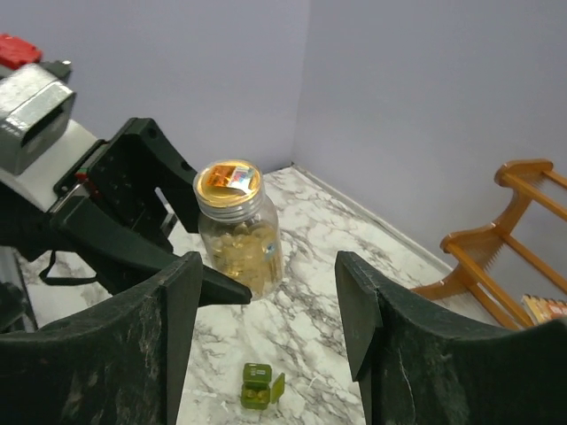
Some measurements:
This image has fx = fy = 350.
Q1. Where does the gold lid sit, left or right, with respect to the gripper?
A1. Left.

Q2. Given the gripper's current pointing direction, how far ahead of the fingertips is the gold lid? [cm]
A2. Roughly 5.7 cm.

